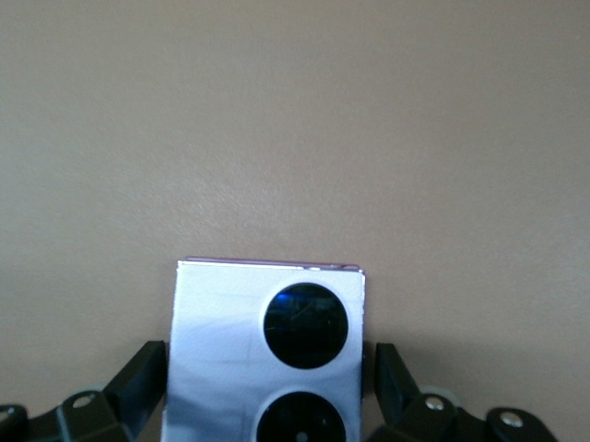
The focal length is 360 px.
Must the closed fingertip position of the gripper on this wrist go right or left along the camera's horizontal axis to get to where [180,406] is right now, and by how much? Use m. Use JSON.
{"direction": "left", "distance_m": 0.033}

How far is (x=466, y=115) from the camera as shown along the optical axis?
0.172m

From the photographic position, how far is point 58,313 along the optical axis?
15.4 cm

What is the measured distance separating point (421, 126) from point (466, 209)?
0.045 meters

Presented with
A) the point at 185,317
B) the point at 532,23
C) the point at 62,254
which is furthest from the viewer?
the point at 532,23

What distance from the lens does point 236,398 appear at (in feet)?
0.439

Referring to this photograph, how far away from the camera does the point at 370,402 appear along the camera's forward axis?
14.9cm

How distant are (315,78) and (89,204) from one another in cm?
12.2

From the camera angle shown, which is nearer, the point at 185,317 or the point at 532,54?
the point at 185,317

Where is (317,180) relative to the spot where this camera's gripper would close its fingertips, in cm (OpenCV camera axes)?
(2.0, -7.9, 0.2)

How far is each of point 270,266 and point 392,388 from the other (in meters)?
0.062

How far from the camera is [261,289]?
0.141 m

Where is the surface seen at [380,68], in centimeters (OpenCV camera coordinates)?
(4.1, -7.6, 17.6)

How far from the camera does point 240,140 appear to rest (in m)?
0.169

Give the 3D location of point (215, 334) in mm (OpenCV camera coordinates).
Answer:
(-32, 43, 137)

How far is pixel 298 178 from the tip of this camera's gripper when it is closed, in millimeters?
81

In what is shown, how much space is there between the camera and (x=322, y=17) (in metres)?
0.181

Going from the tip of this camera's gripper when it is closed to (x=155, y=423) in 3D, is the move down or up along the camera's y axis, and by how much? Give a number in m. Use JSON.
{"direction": "down", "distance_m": 0.024}

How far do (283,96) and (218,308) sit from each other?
104mm

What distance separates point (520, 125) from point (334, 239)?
107mm

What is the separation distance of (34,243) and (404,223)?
16.8 centimetres

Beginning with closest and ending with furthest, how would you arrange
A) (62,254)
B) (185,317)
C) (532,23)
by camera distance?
(185,317), (62,254), (532,23)

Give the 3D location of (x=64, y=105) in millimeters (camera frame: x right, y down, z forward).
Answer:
(-113, -57, 171)

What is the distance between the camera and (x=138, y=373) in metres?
0.124

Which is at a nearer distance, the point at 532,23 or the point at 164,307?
the point at 164,307

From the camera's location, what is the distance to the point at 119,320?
0.506 ft
